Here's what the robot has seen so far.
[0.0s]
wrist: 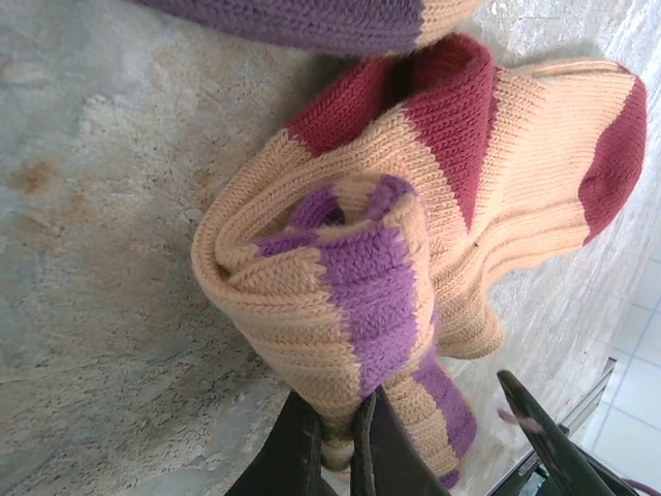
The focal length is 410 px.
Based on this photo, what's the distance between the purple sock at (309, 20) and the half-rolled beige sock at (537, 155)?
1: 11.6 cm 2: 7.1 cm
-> 1
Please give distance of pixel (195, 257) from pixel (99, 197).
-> 1.8 cm
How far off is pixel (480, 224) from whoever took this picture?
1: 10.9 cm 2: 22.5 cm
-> 1
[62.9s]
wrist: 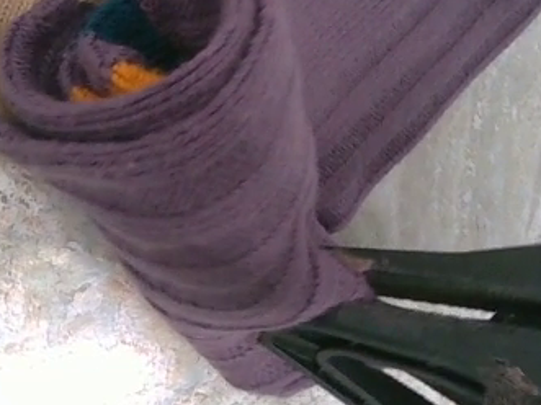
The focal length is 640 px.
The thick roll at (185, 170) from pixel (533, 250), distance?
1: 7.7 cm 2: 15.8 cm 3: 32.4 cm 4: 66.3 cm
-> 1
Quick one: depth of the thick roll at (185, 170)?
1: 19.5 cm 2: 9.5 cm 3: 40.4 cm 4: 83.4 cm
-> 2
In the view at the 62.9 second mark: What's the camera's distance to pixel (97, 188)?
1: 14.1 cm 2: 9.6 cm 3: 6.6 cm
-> 2
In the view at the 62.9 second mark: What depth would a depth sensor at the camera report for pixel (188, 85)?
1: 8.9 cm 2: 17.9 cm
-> 1
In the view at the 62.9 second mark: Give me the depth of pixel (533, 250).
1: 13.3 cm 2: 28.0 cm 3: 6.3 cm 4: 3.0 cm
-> 1
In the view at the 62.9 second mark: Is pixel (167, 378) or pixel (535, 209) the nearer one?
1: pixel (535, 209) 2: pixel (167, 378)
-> 2
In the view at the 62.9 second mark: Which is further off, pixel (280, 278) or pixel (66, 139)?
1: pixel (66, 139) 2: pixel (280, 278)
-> 2
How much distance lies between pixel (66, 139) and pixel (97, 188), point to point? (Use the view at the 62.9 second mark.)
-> 0.9 cm
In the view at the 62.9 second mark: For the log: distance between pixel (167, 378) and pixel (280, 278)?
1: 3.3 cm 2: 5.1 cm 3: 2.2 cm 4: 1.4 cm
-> 2
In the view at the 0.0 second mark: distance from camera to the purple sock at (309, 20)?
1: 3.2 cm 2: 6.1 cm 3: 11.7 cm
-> 2
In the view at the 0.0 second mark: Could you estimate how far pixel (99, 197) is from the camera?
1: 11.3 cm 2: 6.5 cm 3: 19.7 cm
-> 2
